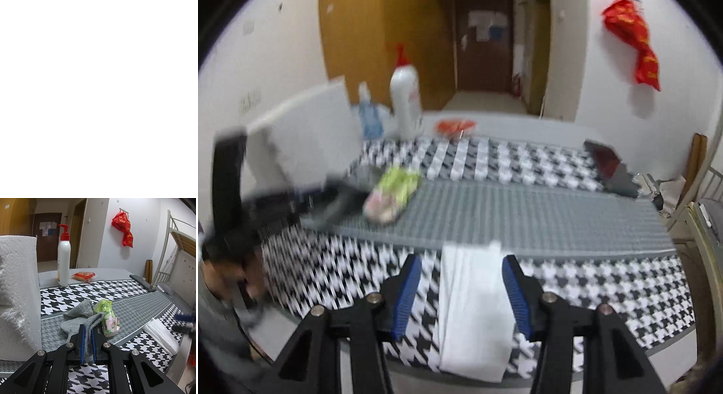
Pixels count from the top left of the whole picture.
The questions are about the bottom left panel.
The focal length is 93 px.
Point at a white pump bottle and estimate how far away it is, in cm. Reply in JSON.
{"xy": [64, 258], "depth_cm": 23.6}
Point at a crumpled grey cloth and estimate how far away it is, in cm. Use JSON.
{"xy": [82, 317], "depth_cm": 16.8}
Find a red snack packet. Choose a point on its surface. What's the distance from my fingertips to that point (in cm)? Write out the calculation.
Where the fingertips would meet: pixel (87, 327), depth: about 13.1 cm
Red snack packet: pixel (84, 275), depth: about 33.5 cm
Ahead = object depth - fingertip depth = 33.5 - 13.1 = 20.4 cm
Right of the fingertips: about -1.3 cm
Down from the fingertips: about -13.5 cm
Straight-line distance = sqrt(ahead^2 + right^2 + down^2) = sqrt(20.4^2 + (-1.3)^2 + (-13.5)^2) = 24.5 cm
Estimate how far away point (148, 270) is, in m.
1.831
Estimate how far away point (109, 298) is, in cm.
27.6
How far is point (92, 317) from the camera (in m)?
0.118
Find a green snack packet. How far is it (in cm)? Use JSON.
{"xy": [107, 317], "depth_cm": 16.4}
